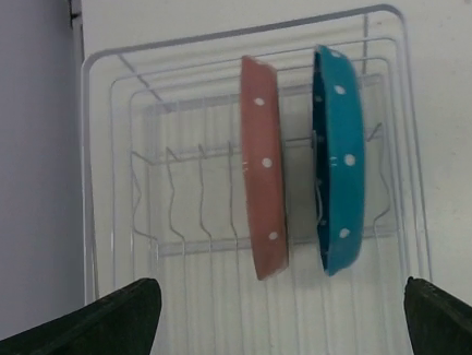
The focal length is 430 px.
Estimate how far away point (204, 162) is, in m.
0.49
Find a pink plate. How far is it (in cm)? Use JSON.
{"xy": [264, 168], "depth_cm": 28.3}
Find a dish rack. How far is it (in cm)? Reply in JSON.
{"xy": [273, 354], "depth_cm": 45.8}
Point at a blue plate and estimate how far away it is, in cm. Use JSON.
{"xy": [336, 157], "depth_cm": 27.1}
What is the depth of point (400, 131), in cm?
46.0
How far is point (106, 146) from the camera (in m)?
0.51
